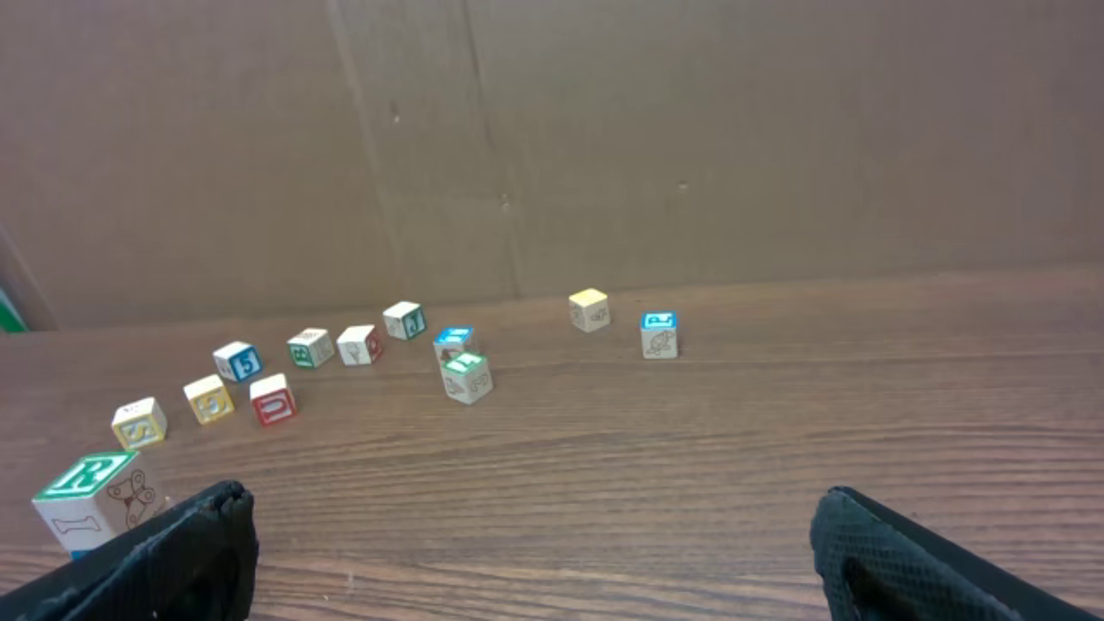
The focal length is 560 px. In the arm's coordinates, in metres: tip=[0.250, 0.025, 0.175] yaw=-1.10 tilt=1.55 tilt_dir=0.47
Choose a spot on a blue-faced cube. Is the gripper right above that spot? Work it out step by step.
Blue-faced cube: at (658, 321)
Going straight down, the gripper lands: below the image
Gap right in the image: about 0.073 m
Gap up in the image: about 0.368 m
Image right, in the arm's axes = (cos(yaw), sin(yaw)) = (cos(-1.10), sin(-1.10)) = (0.454, -0.891)
Image up, in the arm's axes = (-sin(yaw), cos(yaw)) = (0.891, 0.454)
Move = gap right * image right + gap up * image up = 0.073 * (0.454, -0.891) + 0.368 * (0.891, 0.454) = (0.361, 0.102) m
Target = tip + move = (0.250, 0.025) + (0.361, 0.102) = (0.611, 0.127) m
Length of the move = sqrt(0.361^2 + 0.102^2) = 0.375 m
Lined up (within 0.02 m)? 0.375 >= 0.02, so no
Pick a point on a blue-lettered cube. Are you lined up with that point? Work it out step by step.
Blue-lettered cube: at (454, 342)
Going straight down, the gripper lands: below the image
Gap right in the image: about -0.112 m
Gap up in the image: about 0.380 m
Image right, in the arm's axes = (cos(yaw), sin(yaw)) = (cos(-1.10), sin(-1.10)) = (0.454, -0.891)
Image up, in the arm's axes = (-sin(yaw), cos(yaw)) = (0.891, 0.454)
Move = gap right * image right + gap up * image up = -0.112 * (0.454, -0.891) + 0.380 * (0.891, 0.454) = (0.288, 0.272) m
Target = tip + move = (0.250, 0.025) + (0.288, 0.272) = (0.538, 0.297) m
Length of the move = sqrt(0.288^2 + 0.272^2) = 0.396 m
Lined up (within 0.02 m)? 0.396 >= 0.02, so no
